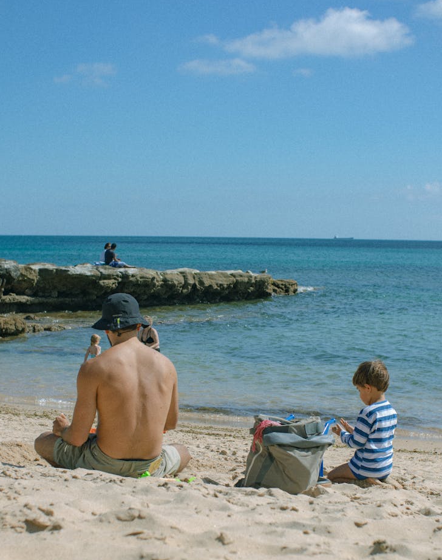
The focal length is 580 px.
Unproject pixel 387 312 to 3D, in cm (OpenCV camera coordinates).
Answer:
(598, 118, 2080)

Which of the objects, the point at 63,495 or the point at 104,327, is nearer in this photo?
the point at 63,495

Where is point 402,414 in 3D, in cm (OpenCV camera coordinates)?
(273, 202, 864)

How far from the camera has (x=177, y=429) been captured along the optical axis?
7710 millimetres

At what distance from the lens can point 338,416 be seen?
850 cm

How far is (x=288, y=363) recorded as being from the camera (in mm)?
11846

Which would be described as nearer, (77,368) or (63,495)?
(63,495)

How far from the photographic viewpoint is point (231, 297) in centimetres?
2482

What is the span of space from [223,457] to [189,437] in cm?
115

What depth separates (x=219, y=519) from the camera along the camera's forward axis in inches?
127

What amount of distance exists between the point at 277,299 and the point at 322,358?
43.2ft

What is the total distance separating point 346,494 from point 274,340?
10563 mm

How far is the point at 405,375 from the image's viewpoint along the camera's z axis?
10870mm

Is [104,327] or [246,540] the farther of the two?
[104,327]

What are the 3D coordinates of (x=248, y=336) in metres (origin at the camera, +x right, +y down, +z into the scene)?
(0.73, 1.52, 15.54)

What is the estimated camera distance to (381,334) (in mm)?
15752

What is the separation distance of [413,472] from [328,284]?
2882cm

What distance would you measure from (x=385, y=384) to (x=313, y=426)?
72cm

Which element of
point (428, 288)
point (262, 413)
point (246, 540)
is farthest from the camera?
point (428, 288)

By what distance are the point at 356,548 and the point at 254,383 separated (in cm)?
733

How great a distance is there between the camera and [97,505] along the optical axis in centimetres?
328

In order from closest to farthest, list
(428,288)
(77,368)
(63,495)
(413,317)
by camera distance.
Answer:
1. (63,495)
2. (77,368)
3. (413,317)
4. (428,288)

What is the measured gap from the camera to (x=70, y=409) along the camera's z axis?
8.73 m
